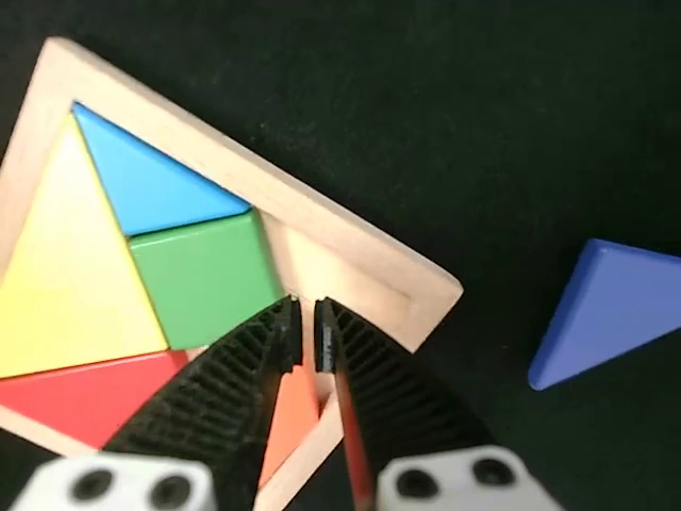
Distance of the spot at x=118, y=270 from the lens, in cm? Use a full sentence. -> In camera coordinates, the spot at x=118, y=270 has a depth of 14.1 cm.
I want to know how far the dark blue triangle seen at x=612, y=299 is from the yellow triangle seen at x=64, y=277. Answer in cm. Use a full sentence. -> The yellow triangle seen at x=64, y=277 lies at a distance from the dark blue triangle seen at x=612, y=299 of about 15.6 cm.
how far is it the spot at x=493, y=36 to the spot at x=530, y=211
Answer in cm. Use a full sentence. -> distance from the spot at x=493, y=36 to the spot at x=530, y=211 is roughly 4.7 cm
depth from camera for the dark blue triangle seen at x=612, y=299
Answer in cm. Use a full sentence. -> The distance from the camera to the dark blue triangle seen at x=612, y=299 is 13.3 cm.
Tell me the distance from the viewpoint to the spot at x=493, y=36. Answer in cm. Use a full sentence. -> The camera is separated from the spot at x=493, y=36 by 11.8 cm.
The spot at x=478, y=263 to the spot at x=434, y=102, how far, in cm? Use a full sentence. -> Measured in 3D, the distance from the spot at x=478, y=263 to the spot at x=434, y=102 is 4.8 cm.
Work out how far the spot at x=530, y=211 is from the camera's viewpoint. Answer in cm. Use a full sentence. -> Judging by eye, the spot at x=530, y=211 is 13.4 cm from the camera.
